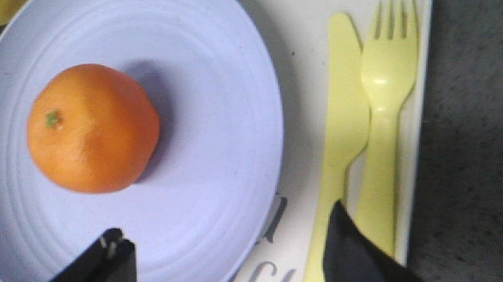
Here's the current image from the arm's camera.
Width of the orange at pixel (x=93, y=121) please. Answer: 6.8 cm
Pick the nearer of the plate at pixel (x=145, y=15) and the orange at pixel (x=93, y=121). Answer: the orange
